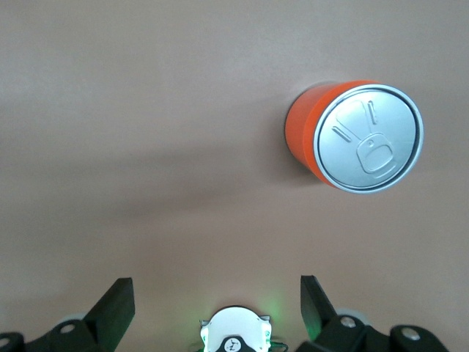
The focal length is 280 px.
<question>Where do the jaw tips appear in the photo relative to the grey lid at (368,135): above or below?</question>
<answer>below</answer>
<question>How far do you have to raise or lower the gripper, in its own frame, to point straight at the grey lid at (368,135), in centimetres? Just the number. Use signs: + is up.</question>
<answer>9.1</answer>
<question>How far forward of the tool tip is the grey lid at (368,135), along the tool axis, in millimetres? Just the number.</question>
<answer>264</answer>
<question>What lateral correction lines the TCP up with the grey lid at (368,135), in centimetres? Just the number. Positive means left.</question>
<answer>-20.9</answer>
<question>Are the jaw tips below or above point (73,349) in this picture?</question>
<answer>above</answer>
